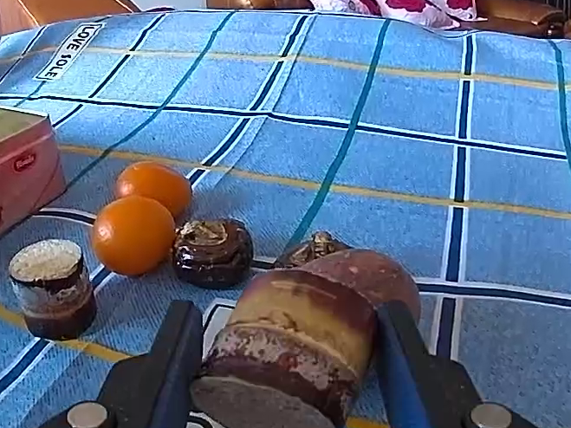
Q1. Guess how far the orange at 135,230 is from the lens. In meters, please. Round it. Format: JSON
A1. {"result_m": 0.23}

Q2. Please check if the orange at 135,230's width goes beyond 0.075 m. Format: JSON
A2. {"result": false}

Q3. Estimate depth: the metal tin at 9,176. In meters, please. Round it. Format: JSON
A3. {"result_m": 0.27}

